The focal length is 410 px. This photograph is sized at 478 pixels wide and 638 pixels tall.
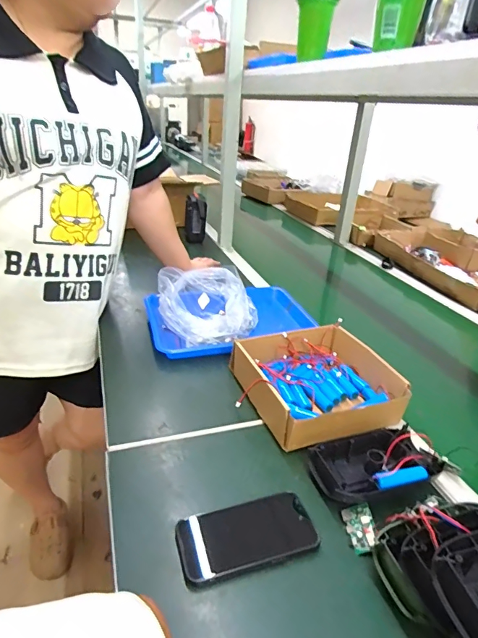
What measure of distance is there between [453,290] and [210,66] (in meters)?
1.177

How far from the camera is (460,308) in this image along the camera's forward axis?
43.78 inches

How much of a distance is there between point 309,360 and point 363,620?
0.402 metres

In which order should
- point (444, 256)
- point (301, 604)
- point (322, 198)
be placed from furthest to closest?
point (322, 198) → point (444, 256) → point (301, 604)

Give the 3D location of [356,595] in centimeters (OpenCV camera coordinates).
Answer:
(11.6, 27.3, 40.6)

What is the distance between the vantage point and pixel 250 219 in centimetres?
213.3

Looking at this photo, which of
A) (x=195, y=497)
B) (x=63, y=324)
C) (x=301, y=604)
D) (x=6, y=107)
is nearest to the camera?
(x=301, y=604)

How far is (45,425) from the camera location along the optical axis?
4.492 feet

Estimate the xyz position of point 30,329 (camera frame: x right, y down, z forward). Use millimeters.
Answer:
(-381, 19, 750)

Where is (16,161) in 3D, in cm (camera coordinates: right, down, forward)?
(-36.6, -25.9, 68.1)

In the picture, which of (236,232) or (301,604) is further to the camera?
(236,232)

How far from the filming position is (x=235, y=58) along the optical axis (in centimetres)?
113.9

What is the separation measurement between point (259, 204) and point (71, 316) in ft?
5.052

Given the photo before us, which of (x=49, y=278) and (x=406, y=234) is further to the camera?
(x=406, y=234)

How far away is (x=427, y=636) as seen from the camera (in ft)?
1.217

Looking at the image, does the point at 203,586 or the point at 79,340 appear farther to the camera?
the point at 79,340

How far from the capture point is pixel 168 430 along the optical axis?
0.619 m

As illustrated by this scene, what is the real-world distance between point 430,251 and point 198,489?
102.9 centimetres

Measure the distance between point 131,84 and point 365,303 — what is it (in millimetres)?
1033

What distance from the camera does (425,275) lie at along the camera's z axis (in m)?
1.175

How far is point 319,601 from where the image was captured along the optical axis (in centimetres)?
40.0

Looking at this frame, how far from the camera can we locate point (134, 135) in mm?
827

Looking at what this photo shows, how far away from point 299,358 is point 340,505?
0.297m
